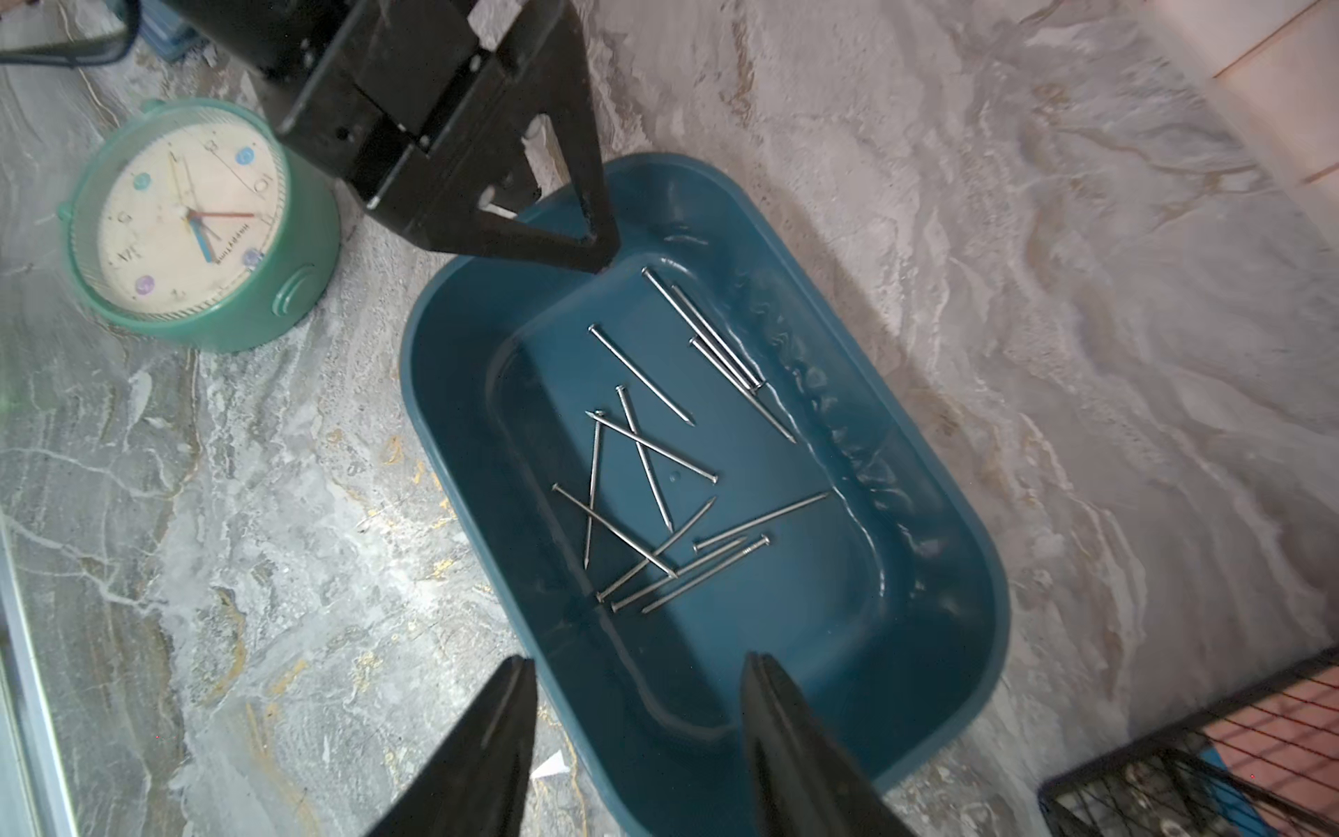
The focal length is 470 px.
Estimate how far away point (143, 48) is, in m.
0.310
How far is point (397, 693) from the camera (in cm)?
23.4
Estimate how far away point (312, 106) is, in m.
0.105
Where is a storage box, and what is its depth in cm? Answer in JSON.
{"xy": [798, 630], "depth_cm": 22.6}
